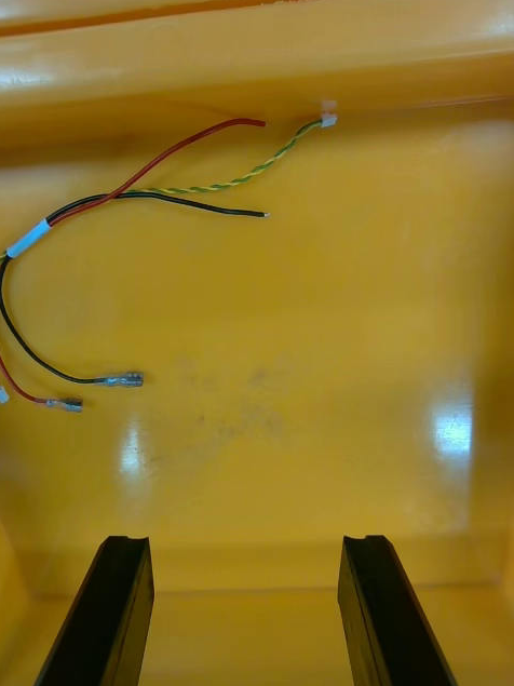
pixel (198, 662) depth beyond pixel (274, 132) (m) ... 0.075
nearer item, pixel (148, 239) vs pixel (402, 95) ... pixel (402, 95)
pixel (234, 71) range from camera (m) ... 0.102
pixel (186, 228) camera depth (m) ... 0.181
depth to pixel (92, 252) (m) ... 0.184
